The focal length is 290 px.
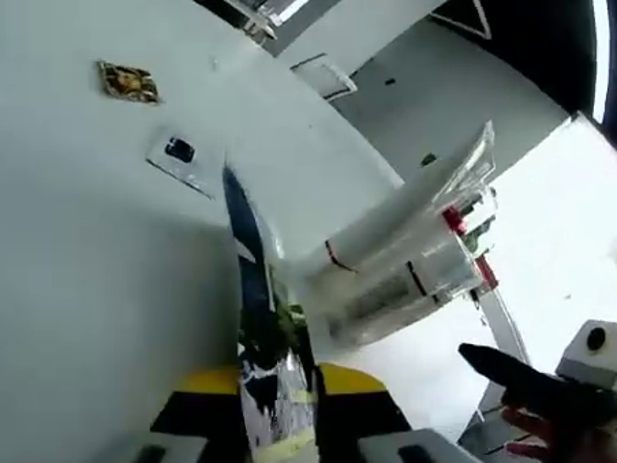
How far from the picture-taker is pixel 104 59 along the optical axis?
0.190m

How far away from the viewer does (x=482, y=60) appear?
2.399m

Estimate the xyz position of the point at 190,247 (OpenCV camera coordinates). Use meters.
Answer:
(-0.071, 0.010, 0.164)

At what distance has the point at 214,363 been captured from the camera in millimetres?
130

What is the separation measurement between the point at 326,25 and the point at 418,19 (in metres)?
1.062

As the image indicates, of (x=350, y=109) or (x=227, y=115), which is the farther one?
(x=350, y=109)

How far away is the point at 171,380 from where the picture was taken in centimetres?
10.7

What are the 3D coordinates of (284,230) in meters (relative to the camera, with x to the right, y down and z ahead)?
(-0.022, -0.001, 0.261)

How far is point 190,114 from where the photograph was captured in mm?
254

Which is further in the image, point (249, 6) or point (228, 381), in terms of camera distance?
point (249, 6)

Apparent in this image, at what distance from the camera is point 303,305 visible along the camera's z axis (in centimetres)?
21.7

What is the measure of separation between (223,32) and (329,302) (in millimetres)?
745

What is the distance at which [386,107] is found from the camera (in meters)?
3.044

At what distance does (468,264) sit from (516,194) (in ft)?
8.411

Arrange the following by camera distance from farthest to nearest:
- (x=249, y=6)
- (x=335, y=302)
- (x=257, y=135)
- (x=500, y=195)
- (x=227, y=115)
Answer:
1. (x=249, y=6)
2. (x=500, y=195)
3. (x=257, y=135)
4. (x=227, y=115)
5. (x=335, y=302)

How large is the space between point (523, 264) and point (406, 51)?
2865mm

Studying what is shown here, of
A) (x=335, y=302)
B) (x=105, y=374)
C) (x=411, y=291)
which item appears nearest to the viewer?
(x=105, y=374)

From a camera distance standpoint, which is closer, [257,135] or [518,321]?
[257,135]

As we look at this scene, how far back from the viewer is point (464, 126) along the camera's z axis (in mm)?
2442

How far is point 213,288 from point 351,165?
55.8 centimetres

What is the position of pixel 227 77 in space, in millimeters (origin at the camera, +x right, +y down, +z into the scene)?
(-125, -247, 399)

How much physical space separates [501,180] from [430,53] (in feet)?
6.075

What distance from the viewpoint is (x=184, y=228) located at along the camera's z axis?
16.9cm
